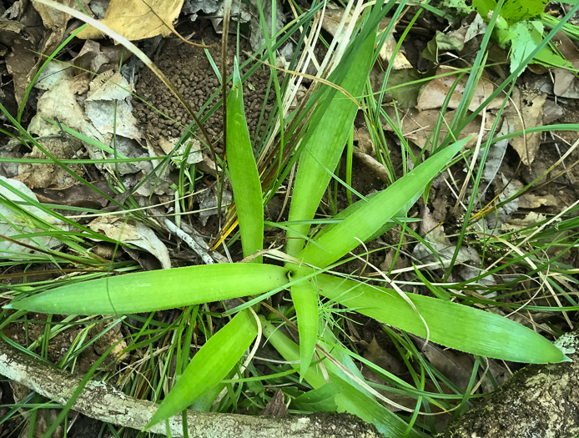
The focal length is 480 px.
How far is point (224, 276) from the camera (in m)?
0.250
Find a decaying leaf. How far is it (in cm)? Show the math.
Position in the image: (428, 123)
Edge pixels: (385, 124), (490, 128)
Size in pixels = √((490 − 385)² + (128 − 124)²) = 105 px
Actual size ≈ 7.9 cm
Depth = focal length × actual size ÷ size in pixels = 480 × 7.9 ÷ 105 = 36.1 cm
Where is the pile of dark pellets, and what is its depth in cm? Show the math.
Position in the image: (196, 87)
Edge pixels: (138, 95), (268, 77)
Size in pixels = √((268 − 138)² + (95 − 77)²) = 131 px
Actual size ≈ 9.1 cm
Depth = focal length × actual size ÷ size in pixels = 480 × 9.1 ÷ 131 = 33.3 cm
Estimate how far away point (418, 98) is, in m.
0.354
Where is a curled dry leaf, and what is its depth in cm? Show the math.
Position in the image: (445, 87)
Edge pixels: (421, 92), (502, 99)
Size in pixels = √((502 − 421)² + (99 − 92)²) = 81 px
Actual size ≈ 6.1 cm
Depth = focal length × actual size ÷ size in pixels = 480 × 6.1 ÷ 81 = 36.1 cm
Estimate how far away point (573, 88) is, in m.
0.365
